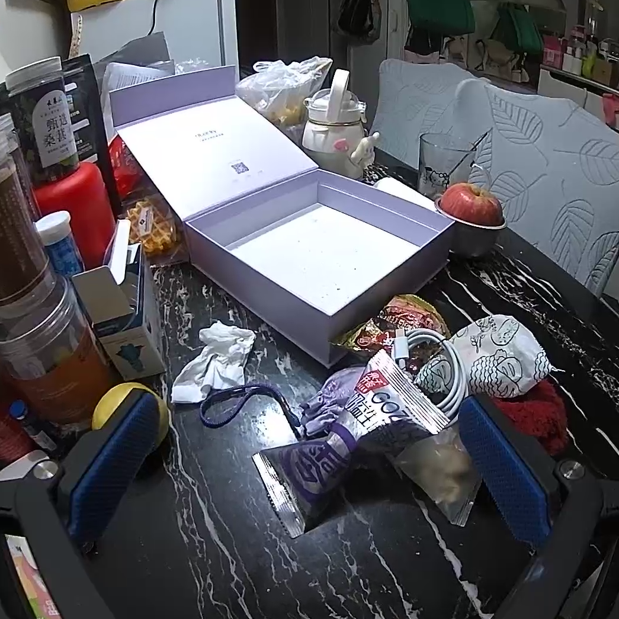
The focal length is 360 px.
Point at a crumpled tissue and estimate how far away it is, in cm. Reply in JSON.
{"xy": [218, 354], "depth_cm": 29.6}
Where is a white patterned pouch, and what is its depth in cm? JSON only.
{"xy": [497, 357], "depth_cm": 20.8}
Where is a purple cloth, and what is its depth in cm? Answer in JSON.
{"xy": [331, 395], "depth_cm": 24.9}
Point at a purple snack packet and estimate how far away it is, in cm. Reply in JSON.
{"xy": [337, 449], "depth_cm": 18.8}
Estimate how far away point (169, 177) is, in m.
0.42
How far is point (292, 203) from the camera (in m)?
0.50
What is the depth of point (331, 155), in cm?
51.2
